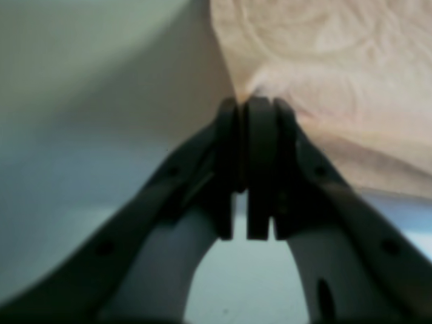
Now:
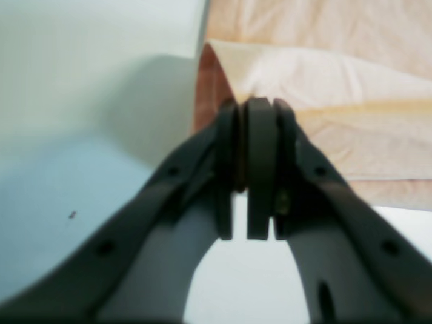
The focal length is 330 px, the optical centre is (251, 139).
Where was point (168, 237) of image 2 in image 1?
on the gripper
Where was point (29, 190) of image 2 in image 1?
out of view
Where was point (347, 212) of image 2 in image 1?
on the gripper
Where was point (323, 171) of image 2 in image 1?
on the gripper
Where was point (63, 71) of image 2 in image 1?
out of view
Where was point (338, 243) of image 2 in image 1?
on the gripper
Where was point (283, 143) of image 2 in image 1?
on the gripper
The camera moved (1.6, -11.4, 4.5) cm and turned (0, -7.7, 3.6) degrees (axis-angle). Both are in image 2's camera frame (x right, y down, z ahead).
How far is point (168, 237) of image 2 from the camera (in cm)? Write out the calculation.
In image 1: it moves with the camera, so can't triangulate
Depth ≈ 7.3 cm
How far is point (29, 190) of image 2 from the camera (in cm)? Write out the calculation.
In image 1: out of view, so can't triangulate
Depth ≈ 13.5 cm
